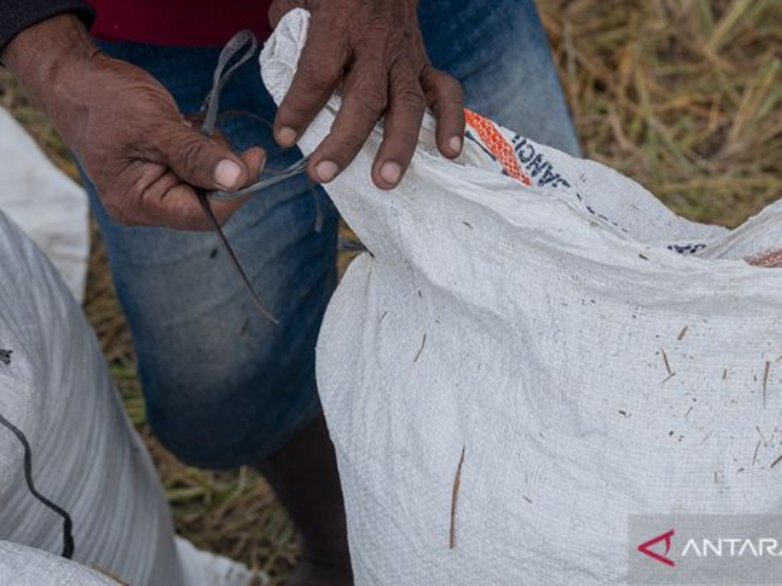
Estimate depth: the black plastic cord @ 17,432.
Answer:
roughly 118.4 centimeters
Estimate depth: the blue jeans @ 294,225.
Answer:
roughly 133.1 centimeters
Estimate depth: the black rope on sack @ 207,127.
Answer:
roughly 109.7 centimeters
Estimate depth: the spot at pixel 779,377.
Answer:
roughly 102.7 centimeters
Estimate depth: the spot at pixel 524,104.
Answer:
roughly 135.6 centimeters
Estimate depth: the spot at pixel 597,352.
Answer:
roughly 104.3 centimeters
